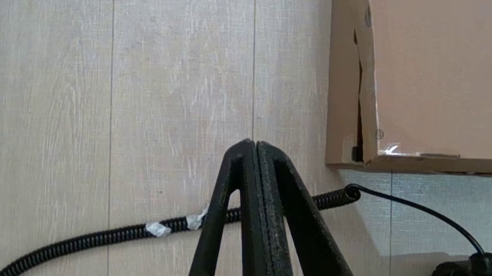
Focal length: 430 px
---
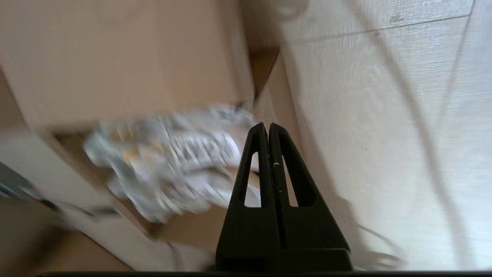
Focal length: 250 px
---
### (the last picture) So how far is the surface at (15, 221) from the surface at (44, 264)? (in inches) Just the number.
7.7

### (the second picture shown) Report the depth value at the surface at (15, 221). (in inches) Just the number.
36.2

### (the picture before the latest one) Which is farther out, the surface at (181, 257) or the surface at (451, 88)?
surface at (181, 257)

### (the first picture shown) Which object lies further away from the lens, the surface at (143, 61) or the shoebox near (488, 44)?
surface at (143, 61)

